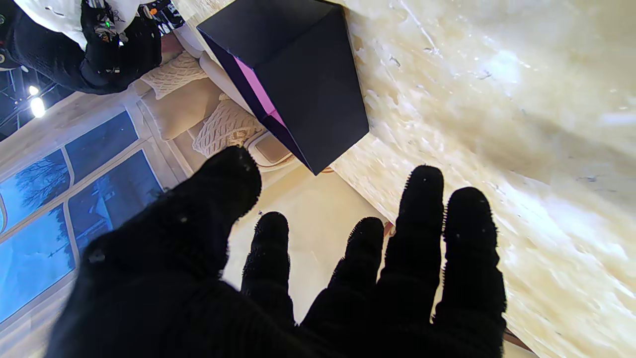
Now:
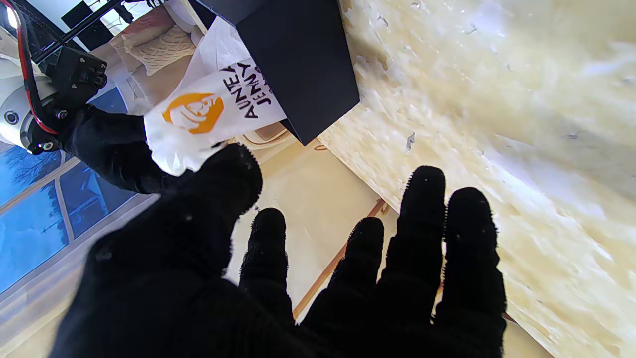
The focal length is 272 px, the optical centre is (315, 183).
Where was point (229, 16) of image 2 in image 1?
[246, 58]
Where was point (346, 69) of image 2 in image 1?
[356, 101]
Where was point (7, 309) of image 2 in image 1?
[10, 336]
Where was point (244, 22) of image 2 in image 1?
[261, 65]
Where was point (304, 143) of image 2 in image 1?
[313, 171]
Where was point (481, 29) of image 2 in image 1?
[495, 76]
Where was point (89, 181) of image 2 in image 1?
[97, 205]
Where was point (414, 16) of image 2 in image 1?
[426, 59]
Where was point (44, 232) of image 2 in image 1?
[51, 256]
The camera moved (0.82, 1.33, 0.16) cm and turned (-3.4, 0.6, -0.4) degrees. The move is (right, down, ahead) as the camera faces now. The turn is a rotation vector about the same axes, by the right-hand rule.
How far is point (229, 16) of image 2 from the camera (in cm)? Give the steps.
In image 1: (246, 58)
Lens distortion: small
Corrected for the turn = (246, 58) rotated by (3.4, -0.6, 0.4) degrees = (242, 37)
Disparity in y = 37 - 16 = 21 px
Pixels from centre = 37 - 183 = -146 px
Depth = (focal length × move down - pixels from centre × move ahead) / disparity = (272 × 1.33 - (-146) × 0.16) / 21 = (361.76 - (-23.36)) / 21 = 385.12 / 21 = 18.3 cm
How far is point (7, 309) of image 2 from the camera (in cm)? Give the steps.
In image 1: (10, 336)
Lens distortion: too large to triangulate
Depth by eye ≈ 52.1 cm
